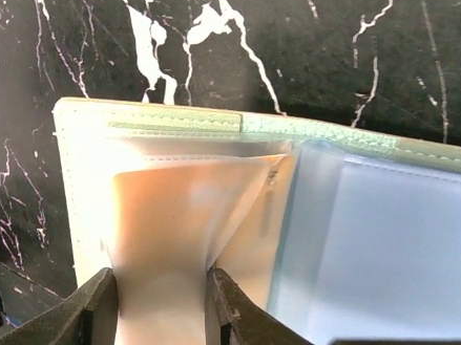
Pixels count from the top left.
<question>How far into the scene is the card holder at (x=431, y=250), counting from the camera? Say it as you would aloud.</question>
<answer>One hundred thirty-four millimetres.</answer>
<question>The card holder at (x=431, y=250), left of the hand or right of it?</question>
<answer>Right.</answer>
